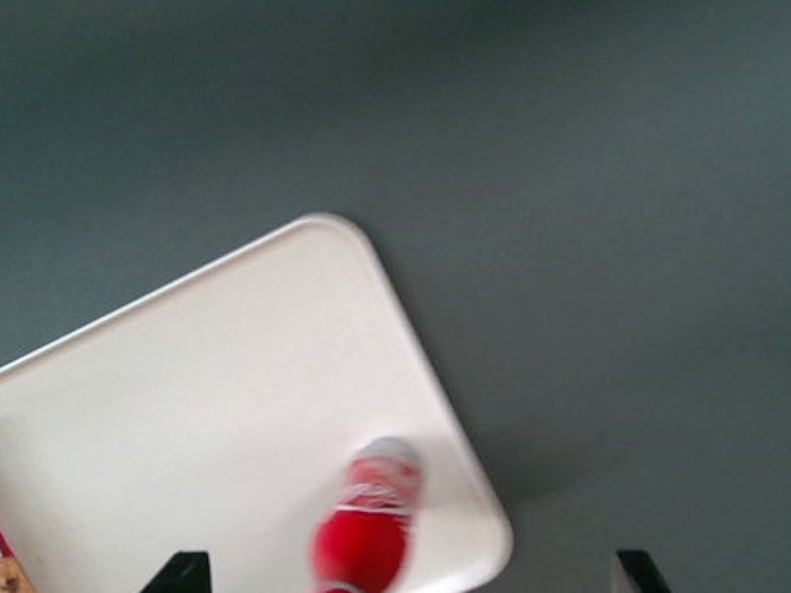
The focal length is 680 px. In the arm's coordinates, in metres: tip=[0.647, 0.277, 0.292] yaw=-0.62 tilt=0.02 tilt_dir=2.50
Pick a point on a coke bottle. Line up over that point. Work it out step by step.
Coke bottle: pixel (359, 540)
Spot straight below the gripper: (441, 354)
Error right in the picture: about -0.038 m
Error up in the picture: about -0.066 m
Picture right, in the arm's axes = (cos(yaw), sin(yaw)) = (cos(-0.62), sin(-0.62)) = (0.814, -0.581)
Picture up, in the arm's axes = (-sin(yaw), cos(yaw)) = (0.581, 0.814)
Move = error right * picture right + error up * picture up = -0.038 * (0.814, -0.581) + (-0.066) * (0.581, 0.814) = (-0.069, -0.032) m
Goal = tip + move = (0.647, 0.277) + (-0.069, -0.032) = (0.578, 0.245) m
Distance to move = sqrt((-0.069)^2 + (-0.032)^2) = 0.076 m
Lined up before the move (within 0.02 m)? 0.076 >= 0.02, so no
